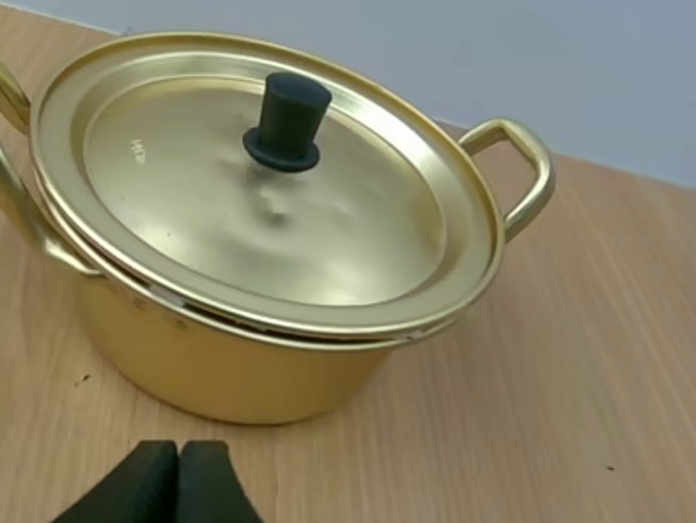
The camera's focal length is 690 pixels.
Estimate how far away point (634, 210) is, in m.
0.453
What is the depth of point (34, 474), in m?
0.213
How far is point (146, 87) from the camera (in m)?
0.253
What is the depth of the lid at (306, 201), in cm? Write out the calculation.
Real size ≈ 16.1 cm
Edge pixels: (42, 96), (489, 275)
Apparent size = √((489 − 42)² + (275 − 96)²) = 482 px
Distance = focal length × real size ÷ apparent size = 690 × 16.1 ÷ 482 = 23.0 cm
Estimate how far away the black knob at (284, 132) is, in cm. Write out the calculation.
Real size ≈ 3.2 cm
Edge pixels: (275, 169), (299, 75)
Apparent size = √((299 − 275)² + (169 − 75)²) = 97 px
Distance = focal length × real size ÷ apparent size = 690 × 3.2 ÷ 97 = 22.8 cm
